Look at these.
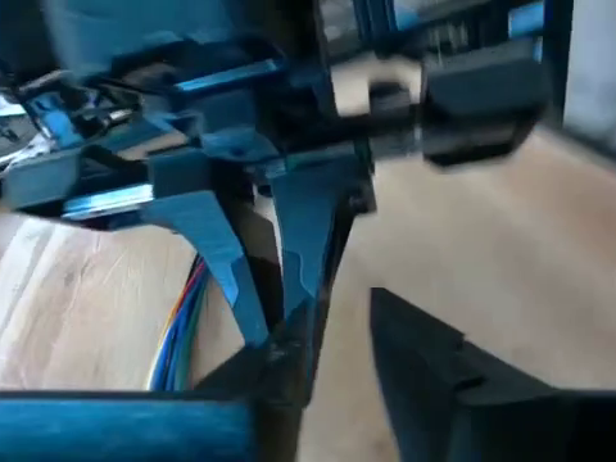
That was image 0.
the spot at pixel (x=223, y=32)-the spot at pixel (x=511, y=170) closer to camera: the spot at pixel (x=223, y=32)
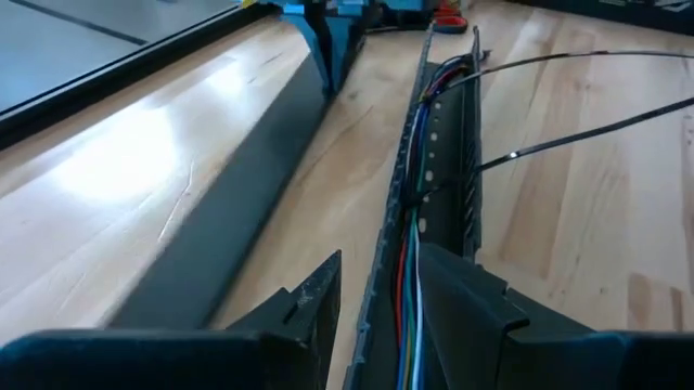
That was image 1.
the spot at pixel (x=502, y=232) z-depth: 0.238 m
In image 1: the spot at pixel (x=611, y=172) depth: 0.283 m
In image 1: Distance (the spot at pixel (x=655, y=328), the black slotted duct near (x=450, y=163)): 0.159 m
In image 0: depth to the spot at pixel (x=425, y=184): 0.250 m
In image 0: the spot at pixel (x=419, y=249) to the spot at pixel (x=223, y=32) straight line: 0.151 m
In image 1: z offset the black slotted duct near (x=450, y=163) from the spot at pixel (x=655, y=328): 0.082 m
